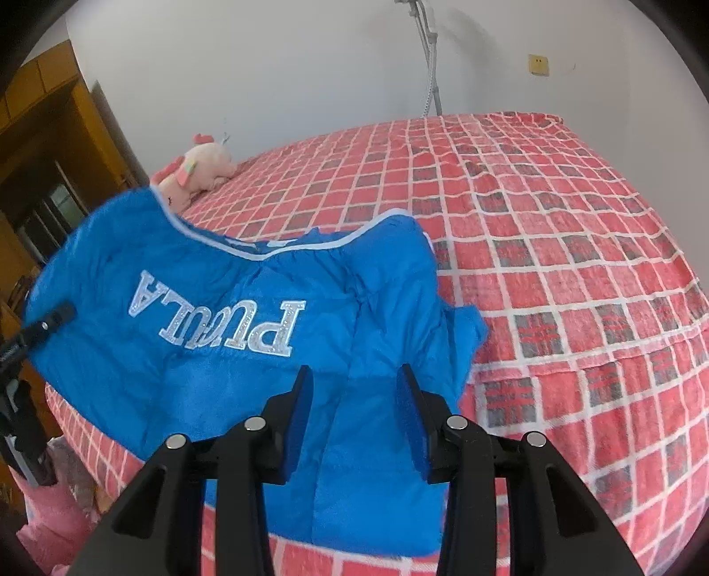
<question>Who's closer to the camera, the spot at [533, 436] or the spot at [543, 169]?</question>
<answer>the spot at [533, 436]</answer>
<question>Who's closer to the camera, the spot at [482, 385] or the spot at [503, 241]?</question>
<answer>the spot at [482, 385]</answer>
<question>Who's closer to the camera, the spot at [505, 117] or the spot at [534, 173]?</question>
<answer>the spot at [534, 173]</answer>
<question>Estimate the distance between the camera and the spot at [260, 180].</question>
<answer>23.7 inches</answer>
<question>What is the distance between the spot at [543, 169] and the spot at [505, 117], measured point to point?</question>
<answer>14.5 inches</answer>
